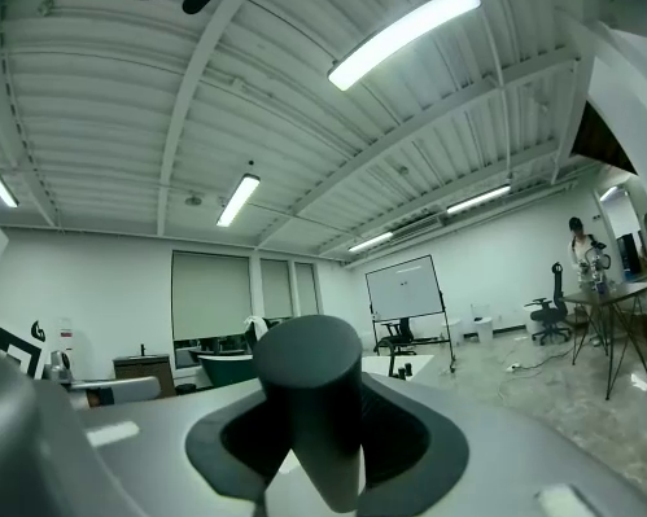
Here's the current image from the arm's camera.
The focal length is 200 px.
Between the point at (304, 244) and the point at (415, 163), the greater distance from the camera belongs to the point at (304, 244).
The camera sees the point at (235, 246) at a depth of 4.1 meters.
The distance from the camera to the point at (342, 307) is 5.3 meters.
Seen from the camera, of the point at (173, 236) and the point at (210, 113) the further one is the point at (173, 236).
